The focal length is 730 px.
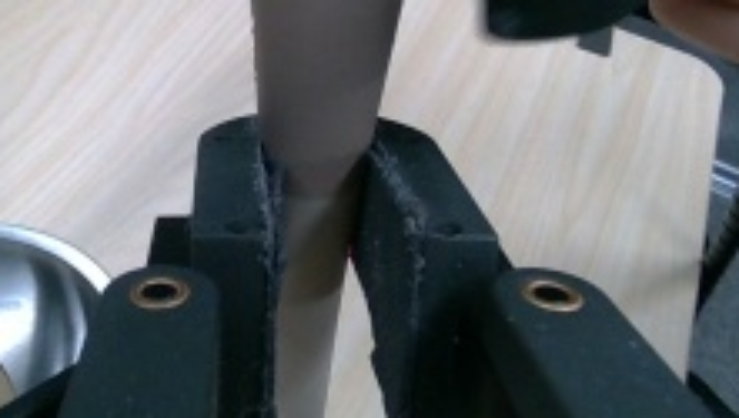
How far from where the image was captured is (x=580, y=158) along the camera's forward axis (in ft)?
1.434

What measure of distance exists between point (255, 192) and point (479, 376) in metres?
0.030

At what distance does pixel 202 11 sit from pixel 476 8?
0.190 meters

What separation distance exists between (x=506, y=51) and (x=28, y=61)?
30.1 cm

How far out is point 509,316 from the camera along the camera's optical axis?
0.071 meters

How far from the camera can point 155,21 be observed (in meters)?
0.436

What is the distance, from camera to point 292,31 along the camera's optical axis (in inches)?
2.86

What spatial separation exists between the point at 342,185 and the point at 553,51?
430mm

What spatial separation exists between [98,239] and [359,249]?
0.263m

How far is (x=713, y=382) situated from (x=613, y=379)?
1.219 metres

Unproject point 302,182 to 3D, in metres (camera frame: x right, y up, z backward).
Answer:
(-0.009, 0.003, -0.093)

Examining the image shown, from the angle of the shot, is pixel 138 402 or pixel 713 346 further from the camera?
pixel 713 346

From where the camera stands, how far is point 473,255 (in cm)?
7.8

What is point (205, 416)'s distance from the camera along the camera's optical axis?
0.181ft

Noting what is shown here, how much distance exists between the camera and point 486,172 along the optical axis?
41.5 cm

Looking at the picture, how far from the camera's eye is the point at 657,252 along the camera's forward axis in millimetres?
405

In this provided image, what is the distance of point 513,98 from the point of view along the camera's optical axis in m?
0.459

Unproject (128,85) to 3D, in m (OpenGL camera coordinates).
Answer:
(-0.138, 0.071, -0.399)

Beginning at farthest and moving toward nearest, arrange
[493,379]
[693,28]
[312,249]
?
[693,28] → [312,249] → [493,379]

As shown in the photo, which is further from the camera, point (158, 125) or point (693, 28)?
point (158, 125)

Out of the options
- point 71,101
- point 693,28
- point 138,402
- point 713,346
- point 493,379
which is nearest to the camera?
point 138,402

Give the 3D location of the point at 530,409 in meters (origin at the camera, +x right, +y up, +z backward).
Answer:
(0.013, -0.016, -0.065)

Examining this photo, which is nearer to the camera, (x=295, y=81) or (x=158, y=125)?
(x=295, y=81)
